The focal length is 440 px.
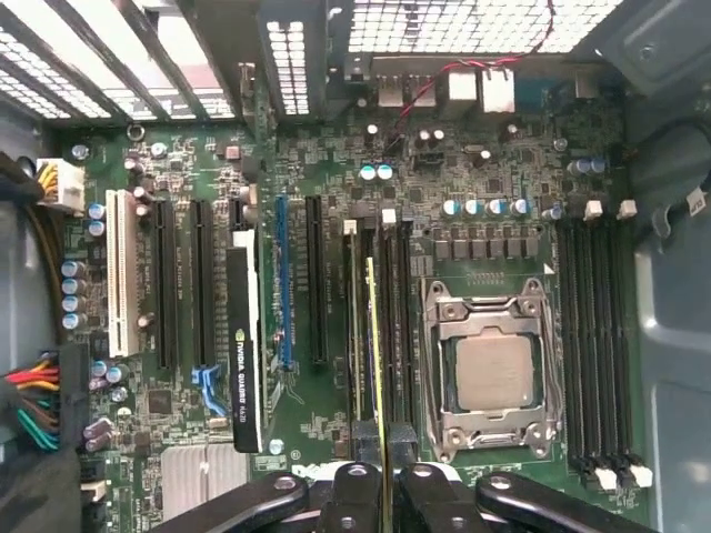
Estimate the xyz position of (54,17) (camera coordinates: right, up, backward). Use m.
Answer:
(-0.101, 0.086, -0.147)

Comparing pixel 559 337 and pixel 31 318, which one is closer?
pixel 31 318

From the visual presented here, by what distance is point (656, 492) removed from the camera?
24.8cm

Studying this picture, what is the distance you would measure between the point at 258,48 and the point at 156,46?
0.038 meters

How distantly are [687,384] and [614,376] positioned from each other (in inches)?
1.38

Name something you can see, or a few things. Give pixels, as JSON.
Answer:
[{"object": "thin green memory stick", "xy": [377, 366]}]

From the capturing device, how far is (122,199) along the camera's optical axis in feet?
0.733

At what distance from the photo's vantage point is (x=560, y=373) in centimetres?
25.3

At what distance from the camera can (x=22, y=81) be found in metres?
0.185

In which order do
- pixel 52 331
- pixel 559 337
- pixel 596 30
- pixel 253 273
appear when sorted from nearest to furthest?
pixel 253 273, pixel 596 30, pixel 52 331, pixel 559 337

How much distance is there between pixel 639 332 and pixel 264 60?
249mm

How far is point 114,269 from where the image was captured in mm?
222

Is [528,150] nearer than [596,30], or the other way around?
[596,30]

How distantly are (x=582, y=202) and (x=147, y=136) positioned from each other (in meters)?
0.247

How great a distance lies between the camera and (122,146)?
0.785 feet

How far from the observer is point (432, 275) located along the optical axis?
0.815ft

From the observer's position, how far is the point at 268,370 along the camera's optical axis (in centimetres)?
17.4

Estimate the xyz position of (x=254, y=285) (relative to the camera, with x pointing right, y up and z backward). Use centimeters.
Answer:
(-3.9, -0.5, -17.3)
